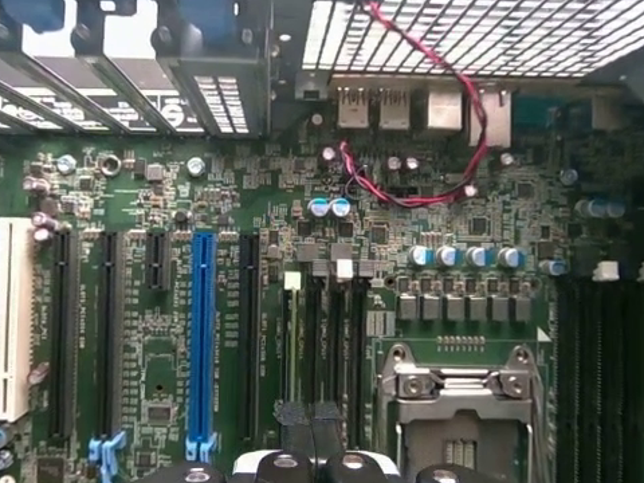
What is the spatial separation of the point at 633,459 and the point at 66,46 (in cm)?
28.3

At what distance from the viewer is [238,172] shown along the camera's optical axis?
23.7 centimetres

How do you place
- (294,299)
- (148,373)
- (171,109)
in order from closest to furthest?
(171,109) < (294,299) < (148,373)

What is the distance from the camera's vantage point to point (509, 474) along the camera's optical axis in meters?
0.25

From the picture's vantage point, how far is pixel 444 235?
246 millimetres

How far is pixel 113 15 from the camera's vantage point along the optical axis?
126mm

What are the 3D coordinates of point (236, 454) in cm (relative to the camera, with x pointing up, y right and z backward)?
(-9.5, -3.8, -23.7)

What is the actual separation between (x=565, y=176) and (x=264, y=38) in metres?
0.18

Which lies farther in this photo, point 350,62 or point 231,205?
point 231,205

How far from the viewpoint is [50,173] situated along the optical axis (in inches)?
9.01

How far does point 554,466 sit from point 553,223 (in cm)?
11.0

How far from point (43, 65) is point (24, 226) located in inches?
4.17

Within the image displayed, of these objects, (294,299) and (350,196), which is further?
(350,196)

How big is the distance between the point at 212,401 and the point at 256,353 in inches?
1.17

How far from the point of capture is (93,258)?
0.23m

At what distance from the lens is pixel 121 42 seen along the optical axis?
12.8 centimetres

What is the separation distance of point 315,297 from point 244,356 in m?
0.04

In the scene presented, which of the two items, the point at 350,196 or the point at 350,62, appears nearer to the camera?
the point at 350,62

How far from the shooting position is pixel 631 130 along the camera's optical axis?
25.4cm

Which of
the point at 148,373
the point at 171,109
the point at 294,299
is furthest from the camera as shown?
the point at 148,373

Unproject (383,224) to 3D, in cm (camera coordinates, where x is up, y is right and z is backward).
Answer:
(0.8, 2.7, -24.3)

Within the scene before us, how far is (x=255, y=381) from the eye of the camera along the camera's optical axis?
23.4cm

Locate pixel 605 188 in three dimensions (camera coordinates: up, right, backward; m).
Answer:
(0.025, 0.131, -0.253)
